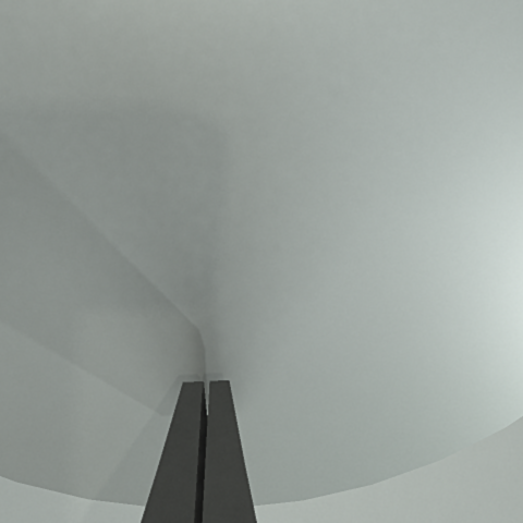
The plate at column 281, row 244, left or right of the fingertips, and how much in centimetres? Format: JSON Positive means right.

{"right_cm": 1.1}

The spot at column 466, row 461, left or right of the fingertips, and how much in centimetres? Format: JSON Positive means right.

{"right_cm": 4.3}

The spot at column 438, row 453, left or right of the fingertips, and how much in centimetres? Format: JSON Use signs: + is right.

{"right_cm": 3.8}

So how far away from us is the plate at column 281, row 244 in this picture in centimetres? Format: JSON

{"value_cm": 12.3}

